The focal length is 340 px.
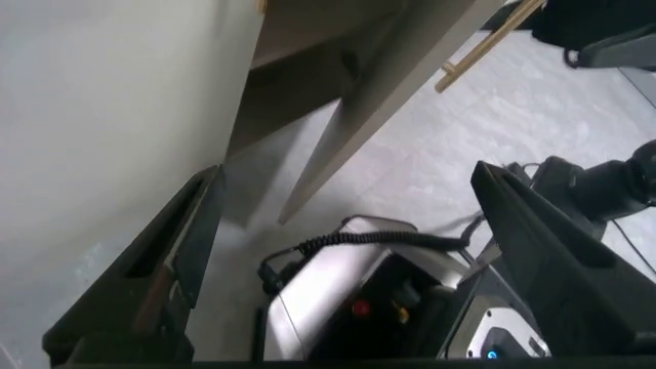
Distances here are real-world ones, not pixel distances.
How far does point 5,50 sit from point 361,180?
78.4cm

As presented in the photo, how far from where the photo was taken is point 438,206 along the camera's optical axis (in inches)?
39.85

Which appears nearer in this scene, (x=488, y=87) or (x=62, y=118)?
(x=62, y=118)

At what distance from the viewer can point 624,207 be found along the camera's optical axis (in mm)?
449

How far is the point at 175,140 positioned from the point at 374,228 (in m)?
0.378

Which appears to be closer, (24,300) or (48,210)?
(48,210)

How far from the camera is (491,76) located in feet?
4.335

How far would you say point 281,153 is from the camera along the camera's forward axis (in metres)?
0.830

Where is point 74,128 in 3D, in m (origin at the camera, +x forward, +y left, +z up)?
(0.266, 0.204, 0.049)

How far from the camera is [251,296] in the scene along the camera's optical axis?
718 mm

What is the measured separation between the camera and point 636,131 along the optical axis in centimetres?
177.8

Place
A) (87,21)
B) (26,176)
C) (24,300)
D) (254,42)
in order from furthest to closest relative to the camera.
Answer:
(24,300) > (254,42) > (26,176) > (87,21)

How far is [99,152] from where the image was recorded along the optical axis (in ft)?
1.036

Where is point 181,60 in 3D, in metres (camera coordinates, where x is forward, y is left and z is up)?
(0.295, 0.129, 0.114)

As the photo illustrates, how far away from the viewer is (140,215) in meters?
0.549

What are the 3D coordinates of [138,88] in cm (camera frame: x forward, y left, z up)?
(28.4, 16.1, 8.6)

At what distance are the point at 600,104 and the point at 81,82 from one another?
217.5 centimetres

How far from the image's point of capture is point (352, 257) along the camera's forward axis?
0.585 m

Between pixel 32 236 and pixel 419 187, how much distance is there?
0.883 metres

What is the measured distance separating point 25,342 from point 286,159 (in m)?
0.586

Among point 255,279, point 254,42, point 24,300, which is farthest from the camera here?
point 255,279

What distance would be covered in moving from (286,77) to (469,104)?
2.522 ft
